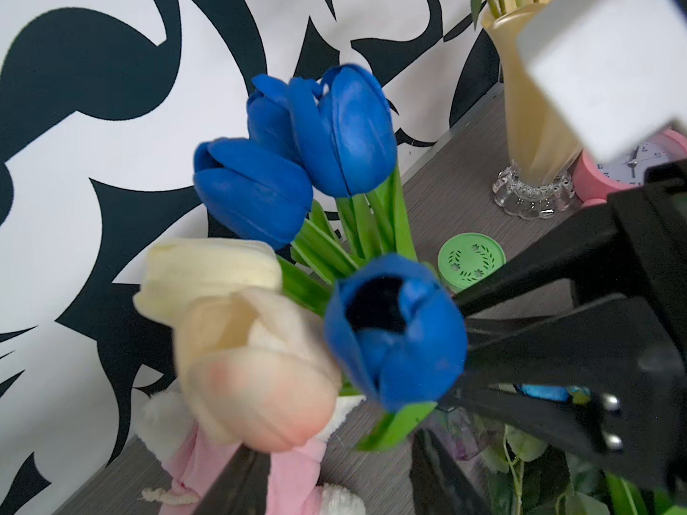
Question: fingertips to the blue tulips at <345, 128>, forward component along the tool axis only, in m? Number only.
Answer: 0.059

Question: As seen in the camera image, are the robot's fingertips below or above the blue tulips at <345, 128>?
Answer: below

